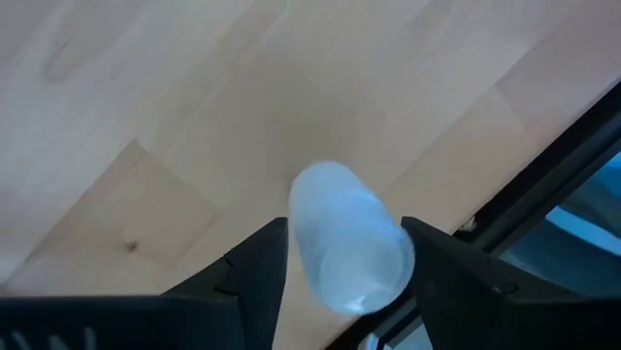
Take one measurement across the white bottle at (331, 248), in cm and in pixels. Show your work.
Real span ≈ 3.2 cm
Endpoints: (304, 272), (382, 205)
Span in pixels = sqrt((382 - 304)^2 + (272 - 205)^2) = 103 px
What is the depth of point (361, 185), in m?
0.136
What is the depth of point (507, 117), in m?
0.150
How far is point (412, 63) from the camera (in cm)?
13.5
